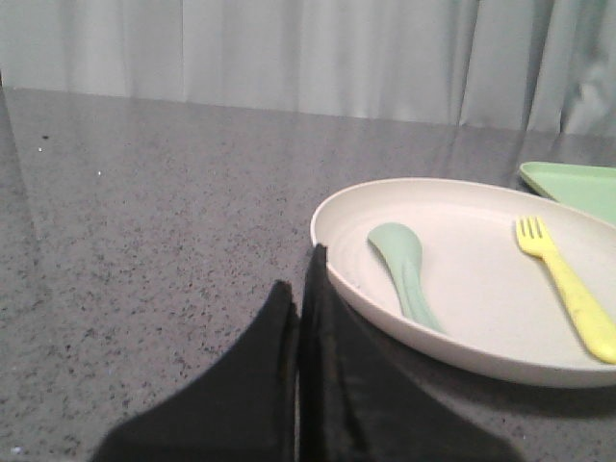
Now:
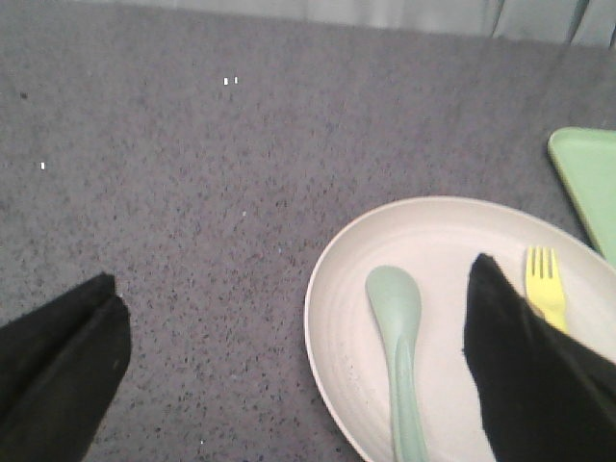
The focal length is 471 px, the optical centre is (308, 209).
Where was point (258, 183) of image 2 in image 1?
[259, 188]
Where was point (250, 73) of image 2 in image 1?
[250, 134]
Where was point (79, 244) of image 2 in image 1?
[88, 215]
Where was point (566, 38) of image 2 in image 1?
[521, 128]
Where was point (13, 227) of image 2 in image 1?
[25, 204]
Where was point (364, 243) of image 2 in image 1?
[362, 210]
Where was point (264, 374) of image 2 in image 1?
hidden
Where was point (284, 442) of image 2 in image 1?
hidden
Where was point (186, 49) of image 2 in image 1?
[193, 121]
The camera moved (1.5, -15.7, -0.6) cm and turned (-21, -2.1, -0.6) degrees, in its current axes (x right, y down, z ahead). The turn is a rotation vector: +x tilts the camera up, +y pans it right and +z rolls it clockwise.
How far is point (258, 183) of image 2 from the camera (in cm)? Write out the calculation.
Match in image 1: (259, 188)
Lens distortion: small
With the camera's turn undone = (259, 188) rotated by (21, 2.1, 0.6) degrees = (274, 4)
Disparity in y = 4 − 183 = -179 px
Pixels from centre = 4 − 209 = -205 px
Depth = (focal length × move down − pixels from centre × move ahead) ÷ disparity = (471 × (-15.7) − (-205) × (-0.6)) ÷ (-179) = (-7394.7 − 123) ÷ (-179) = -7517.7 ÷ (-179) = 42.0 cm
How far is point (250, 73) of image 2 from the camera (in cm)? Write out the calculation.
Match in image 1: (250, 134)
Lens distortion: small
With the camera's turn undone = (250, 134) rotated by (21, 2.1, 0.6) degrees = (263, -63)
Disparity in y = -63 − 73 = -136 px
Pixels from centre = -63 − 209 = -272 px
Depth = (focal length × move down − pixels from centre × move ahead) ÷ disparity = (471 × (-15.7) − (-272) × (-0.6)) ÷ (-136) = (-7394.7 − 163.2) ÷ (-136) = -7557.9 ÷ (-136) = 55.6 cm
